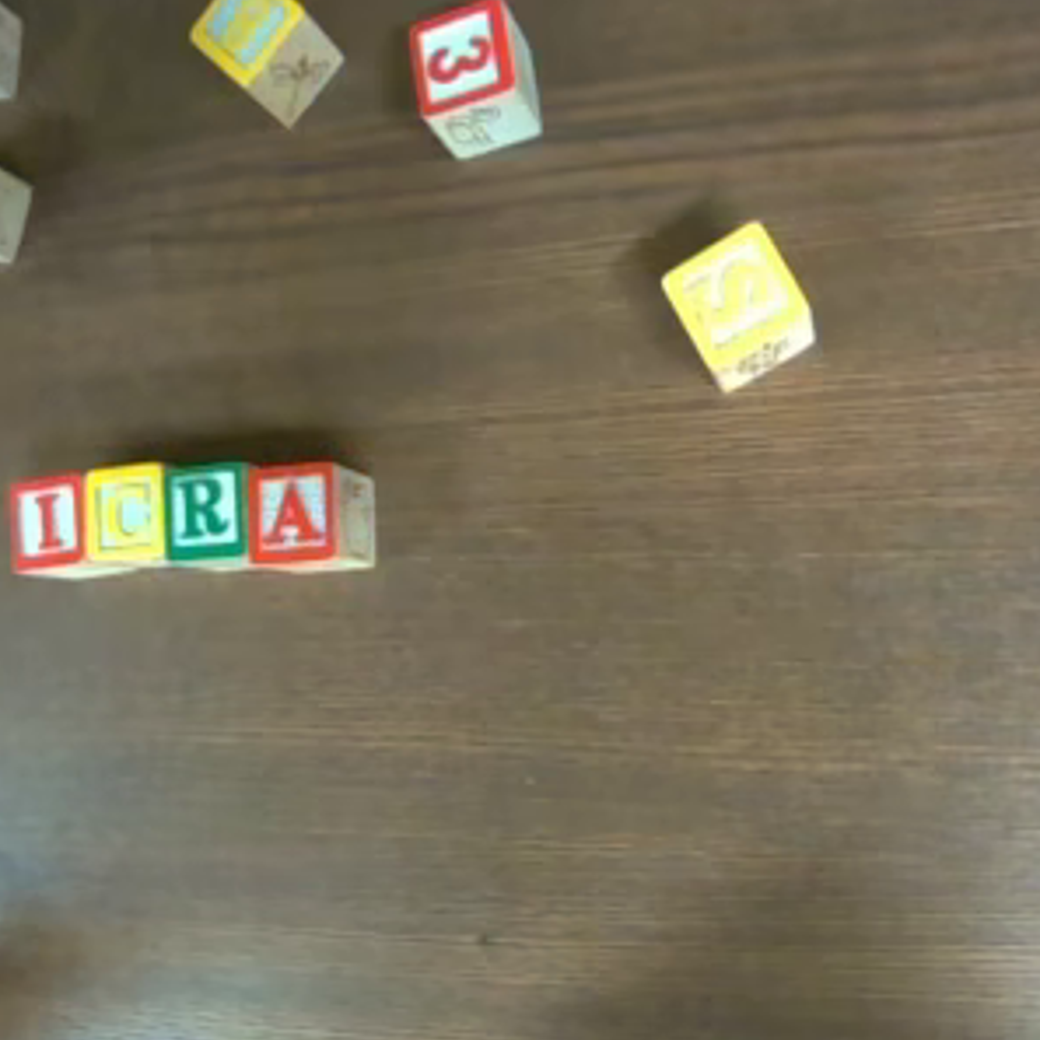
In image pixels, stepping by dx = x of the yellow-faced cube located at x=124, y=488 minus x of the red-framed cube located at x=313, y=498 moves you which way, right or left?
left

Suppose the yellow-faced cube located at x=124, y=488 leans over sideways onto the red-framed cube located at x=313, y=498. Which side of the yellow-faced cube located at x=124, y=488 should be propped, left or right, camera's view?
right

